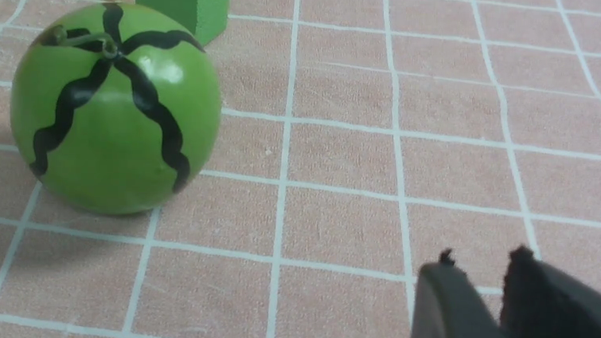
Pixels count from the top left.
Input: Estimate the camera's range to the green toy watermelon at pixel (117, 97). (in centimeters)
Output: 22.7 cm.
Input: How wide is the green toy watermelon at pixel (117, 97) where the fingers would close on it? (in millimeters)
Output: 71 mm.
